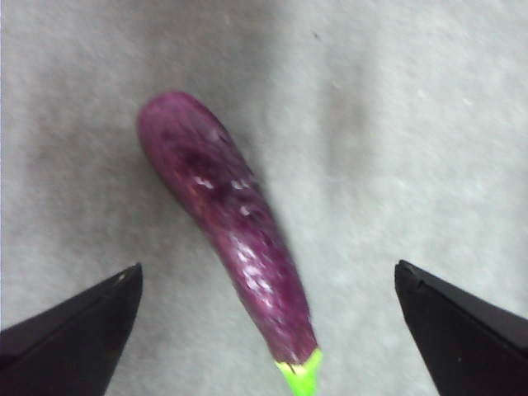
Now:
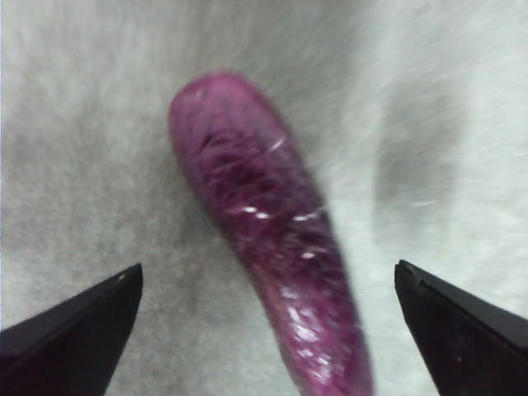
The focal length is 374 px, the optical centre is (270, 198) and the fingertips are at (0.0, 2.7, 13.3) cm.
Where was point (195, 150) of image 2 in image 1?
[160, 150]
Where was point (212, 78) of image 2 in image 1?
[165, 96]
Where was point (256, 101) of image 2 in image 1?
[199, 107]
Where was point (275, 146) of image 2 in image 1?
[215, 137]
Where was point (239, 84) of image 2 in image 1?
[185, 97]
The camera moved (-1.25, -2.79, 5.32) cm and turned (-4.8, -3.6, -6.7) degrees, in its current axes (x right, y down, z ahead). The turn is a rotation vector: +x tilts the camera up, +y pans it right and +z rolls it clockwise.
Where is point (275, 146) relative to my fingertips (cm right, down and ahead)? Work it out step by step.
Match in image 1: (215, 137)
Lens distortion: small
With the camera's turn undone = (215, 137) rotated by (4.8, 3.6, 6.7) degrees = (247, 100)
Parallax in y = 100 - 146 = -46 px
Pixels from centre = 100 - 198 = -98 px
Depth = (focal length * move down - pixels from centre * move ahead) / parallax = (374 * (-2.79) - (-98) * 5.32) / (-46) = (-1043.46 - (-521.36)) / (-46) = -522.1 / (-46) = 11.3 cm
Right of the camera = (x - centre x) * depth / focal length = (275 - 270) * 11.3 / 374 = 0.2 cm
Down from the camera = (y - centre y) * depth / focal length = (146 - 198) * 11.3 / 374 = -1.6 cm
From the fingertips = (right, down, depth) - fingertips = (0.2, -1.6, 11.3) - (0.0, 2.7, 13.3) = (0.2, -4.3, -2.0) cm
Between the fingers? no
